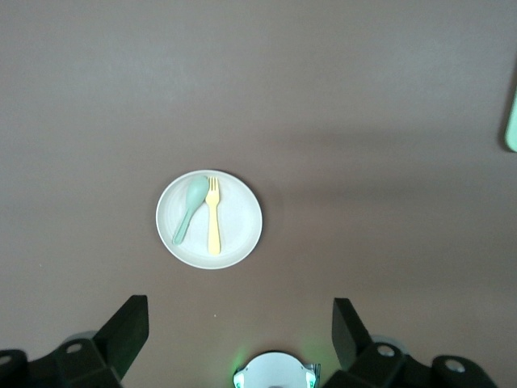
Tell me if the spoon at [191, 208] is further right than the fingers. no
camera to the spoon at [191, 208] distance pls around 59.0cm
For the spoon at [191, 208], give the up-or-down offset from the gripper's boresight in the wrist image. up 0.3cm
